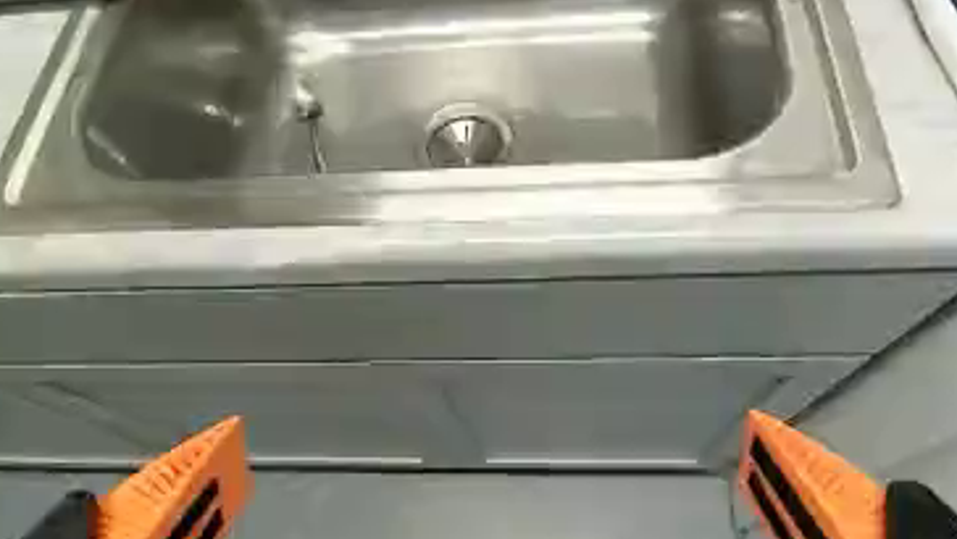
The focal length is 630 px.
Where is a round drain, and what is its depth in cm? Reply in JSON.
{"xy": [461, 132], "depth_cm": 72.3}
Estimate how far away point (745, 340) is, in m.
0.522
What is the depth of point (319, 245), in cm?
41.4
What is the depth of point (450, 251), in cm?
40.5
